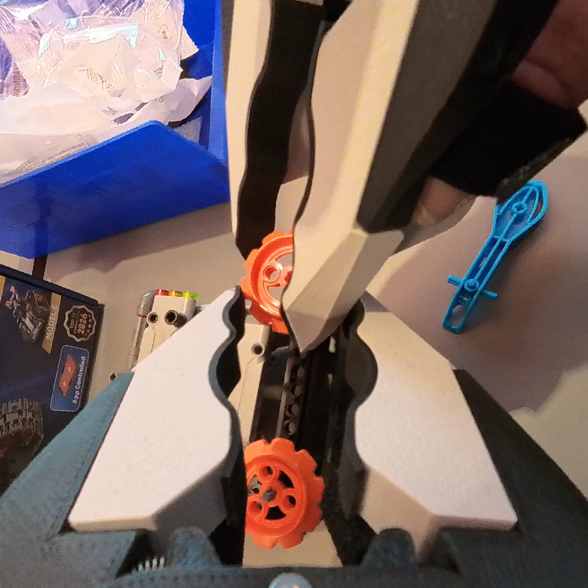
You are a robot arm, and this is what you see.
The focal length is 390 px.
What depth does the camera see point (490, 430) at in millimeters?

75 mm

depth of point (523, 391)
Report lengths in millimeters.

203 mm

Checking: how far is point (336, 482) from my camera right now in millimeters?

165 mm

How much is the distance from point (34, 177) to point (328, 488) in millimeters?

277 mm

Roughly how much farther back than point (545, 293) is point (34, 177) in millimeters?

60 mm

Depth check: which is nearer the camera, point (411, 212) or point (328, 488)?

point (411, 212)

